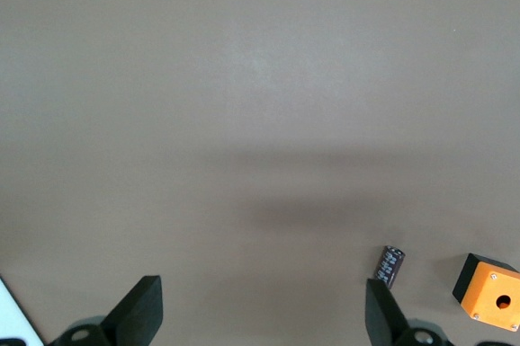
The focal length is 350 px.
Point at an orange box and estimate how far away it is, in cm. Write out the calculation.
Location: (492, 291)
Opposite edges: (481, 321), (505, 264)
Size in pixels = sqrt((505 - 481)**2 + (321 - 264)**2) = 62 px
Physical size ~ 9.1 cm
Distance from the camera = focal length * physical size / size in pixels = 350 * 9.1 / 62 = 51.4 cm
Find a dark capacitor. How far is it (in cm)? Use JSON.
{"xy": [392, 257], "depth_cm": 52.7}
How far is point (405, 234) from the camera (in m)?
0.546
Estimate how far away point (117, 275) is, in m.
0.571
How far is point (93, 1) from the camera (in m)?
0.502
